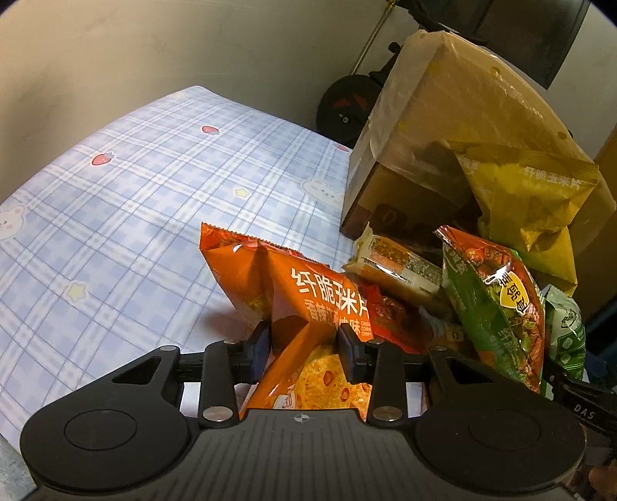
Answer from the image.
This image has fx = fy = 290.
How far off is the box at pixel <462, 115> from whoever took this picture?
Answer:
19 cm.
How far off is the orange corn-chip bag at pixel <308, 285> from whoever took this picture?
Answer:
14 cm.
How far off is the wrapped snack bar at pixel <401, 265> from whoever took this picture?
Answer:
23 cm.
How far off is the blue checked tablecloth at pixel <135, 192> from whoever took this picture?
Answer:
24 cm.
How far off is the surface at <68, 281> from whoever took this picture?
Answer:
16 cm.
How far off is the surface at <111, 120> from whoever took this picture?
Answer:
76 cm.
